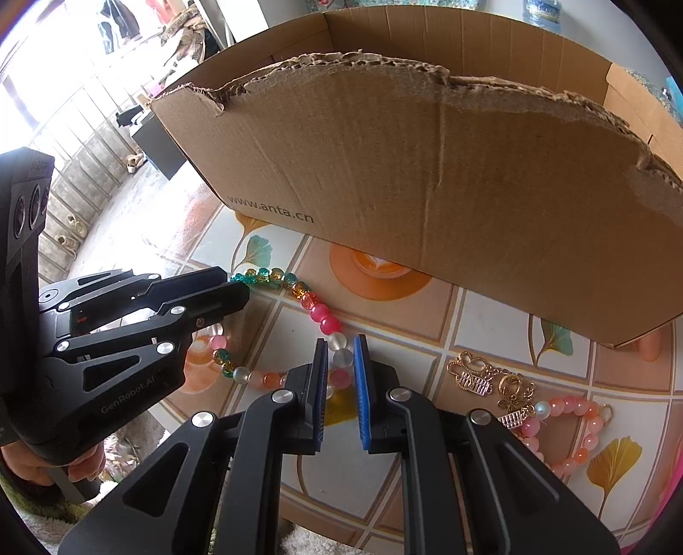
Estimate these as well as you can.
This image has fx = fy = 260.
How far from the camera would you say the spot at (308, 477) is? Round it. I'd estimate 11 centimeters.
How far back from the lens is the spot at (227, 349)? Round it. It's roughly 15 centimeters from the lens.
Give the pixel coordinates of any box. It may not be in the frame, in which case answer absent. (427, 179)
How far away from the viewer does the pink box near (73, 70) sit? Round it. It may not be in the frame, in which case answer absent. absent
